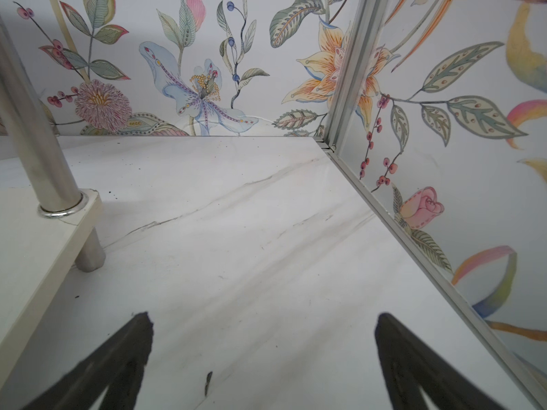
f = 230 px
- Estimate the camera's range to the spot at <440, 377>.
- 6.6 centimetres
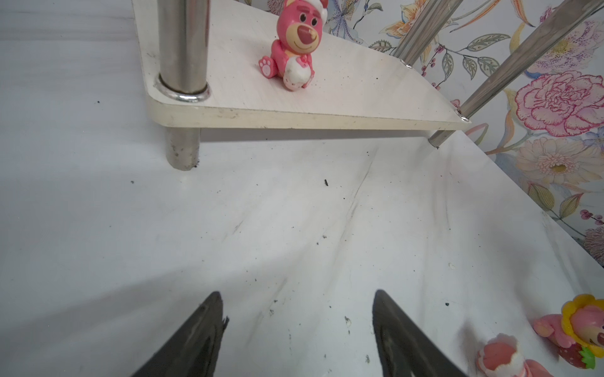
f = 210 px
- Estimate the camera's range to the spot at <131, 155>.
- 16.4 centimetres
